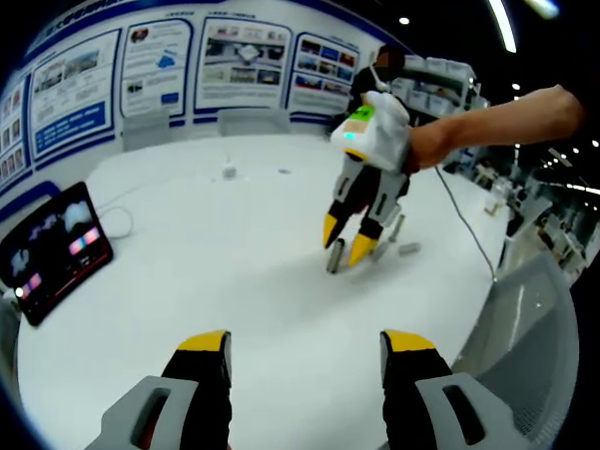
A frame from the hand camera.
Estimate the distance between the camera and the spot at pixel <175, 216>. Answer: 35.9cm
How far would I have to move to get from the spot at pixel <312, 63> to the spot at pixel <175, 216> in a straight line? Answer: 247.7cm
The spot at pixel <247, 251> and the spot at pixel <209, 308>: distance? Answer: 11.2cm
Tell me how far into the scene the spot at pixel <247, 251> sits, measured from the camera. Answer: 31.1cm
